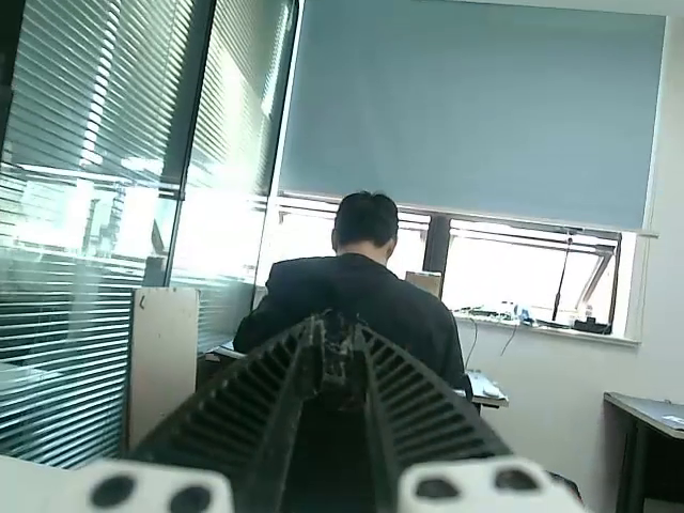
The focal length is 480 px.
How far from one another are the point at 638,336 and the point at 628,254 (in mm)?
369

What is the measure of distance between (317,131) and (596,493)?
212.4cm

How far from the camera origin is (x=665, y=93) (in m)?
2.196

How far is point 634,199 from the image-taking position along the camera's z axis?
219.3 centimetres

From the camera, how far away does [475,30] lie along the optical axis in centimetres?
231.4

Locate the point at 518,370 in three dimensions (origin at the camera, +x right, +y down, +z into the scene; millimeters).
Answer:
(779, 529, 2254)

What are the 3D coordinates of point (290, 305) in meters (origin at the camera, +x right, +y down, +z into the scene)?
(-0.129, 0.101, 1.009)

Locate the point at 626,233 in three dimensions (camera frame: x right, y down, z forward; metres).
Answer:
(1.257, -0.107, 2.212)

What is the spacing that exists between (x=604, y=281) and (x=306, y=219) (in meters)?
1.442

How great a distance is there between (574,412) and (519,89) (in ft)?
4.975

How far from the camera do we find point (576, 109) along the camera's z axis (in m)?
2.237

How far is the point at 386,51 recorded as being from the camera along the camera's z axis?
92.93 inches

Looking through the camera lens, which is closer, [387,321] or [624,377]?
[387,321]

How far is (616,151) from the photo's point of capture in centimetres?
221.0

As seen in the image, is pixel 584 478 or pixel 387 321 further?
pixel 584 478

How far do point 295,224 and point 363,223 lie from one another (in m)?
1.247

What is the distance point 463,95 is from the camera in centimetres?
230.5

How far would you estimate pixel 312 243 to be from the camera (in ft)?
7.754

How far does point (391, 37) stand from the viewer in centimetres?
236.1

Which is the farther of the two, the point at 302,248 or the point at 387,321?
the point at 302,248

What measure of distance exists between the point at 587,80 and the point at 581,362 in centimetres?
130.2
